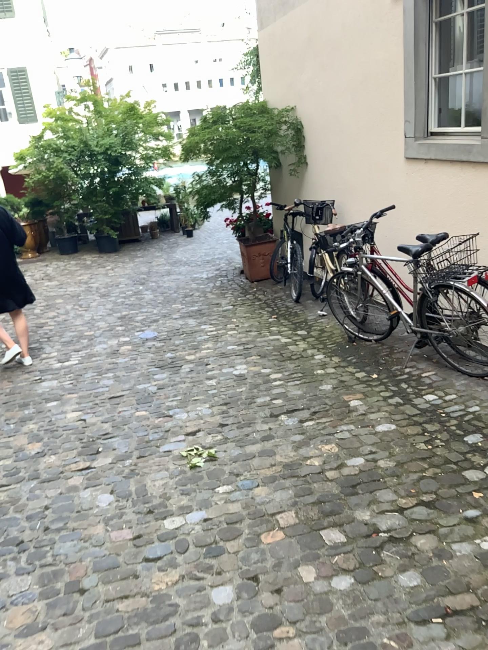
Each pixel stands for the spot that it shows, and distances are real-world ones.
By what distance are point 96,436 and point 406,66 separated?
3.60 metres

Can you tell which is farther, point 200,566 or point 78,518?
point 78,518

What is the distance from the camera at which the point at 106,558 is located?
7.43 ft

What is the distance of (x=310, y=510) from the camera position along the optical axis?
2447mm

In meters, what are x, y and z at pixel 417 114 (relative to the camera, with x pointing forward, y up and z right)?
(4.24, 1.59, 1.35)

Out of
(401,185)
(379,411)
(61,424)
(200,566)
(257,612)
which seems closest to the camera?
(257,612)

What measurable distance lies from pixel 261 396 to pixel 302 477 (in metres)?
1.10

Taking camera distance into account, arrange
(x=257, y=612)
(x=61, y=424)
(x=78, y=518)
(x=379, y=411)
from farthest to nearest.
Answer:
(x=61, y=424) > (x=379, y=411) > (x=78, y=518) > (x=257, y=612)

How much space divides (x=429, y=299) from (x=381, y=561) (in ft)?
7.11

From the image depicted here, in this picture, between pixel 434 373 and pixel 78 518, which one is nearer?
pixel 78 518

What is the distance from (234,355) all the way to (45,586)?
2.70m

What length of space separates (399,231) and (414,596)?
3476 mm

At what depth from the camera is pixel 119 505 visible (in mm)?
2631

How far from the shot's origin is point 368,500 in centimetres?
248

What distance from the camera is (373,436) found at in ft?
10.0

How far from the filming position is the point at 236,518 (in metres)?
2.44

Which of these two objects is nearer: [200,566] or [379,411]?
[200,566]

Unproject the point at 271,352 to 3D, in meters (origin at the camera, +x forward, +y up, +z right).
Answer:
(4.61, -0.30, 0.25)

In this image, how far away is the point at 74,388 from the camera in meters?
4.22

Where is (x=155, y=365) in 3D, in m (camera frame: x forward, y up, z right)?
(4.57, -0.40, -0.74)

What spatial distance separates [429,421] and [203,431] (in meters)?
1.34

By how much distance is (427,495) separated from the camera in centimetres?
248

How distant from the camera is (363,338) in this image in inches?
181
